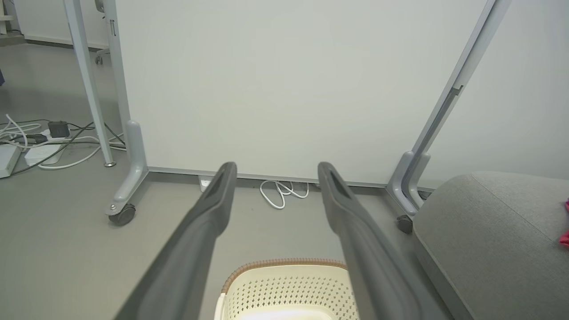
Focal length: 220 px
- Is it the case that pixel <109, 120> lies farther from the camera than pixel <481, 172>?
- Yes.
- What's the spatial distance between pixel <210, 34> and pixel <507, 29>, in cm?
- My estimate is 85.1 centimeters.
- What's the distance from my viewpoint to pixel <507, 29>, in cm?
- Looks like 60.5 centimeters.
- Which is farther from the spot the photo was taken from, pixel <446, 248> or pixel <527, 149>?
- Pixel <527, 149> lies farther out.
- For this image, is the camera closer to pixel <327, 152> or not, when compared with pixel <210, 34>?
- No.
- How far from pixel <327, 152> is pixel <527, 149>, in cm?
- That's roughly 85.9 centimeters.
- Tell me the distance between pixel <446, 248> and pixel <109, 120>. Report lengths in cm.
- Straight line: 138.1 centimeters.
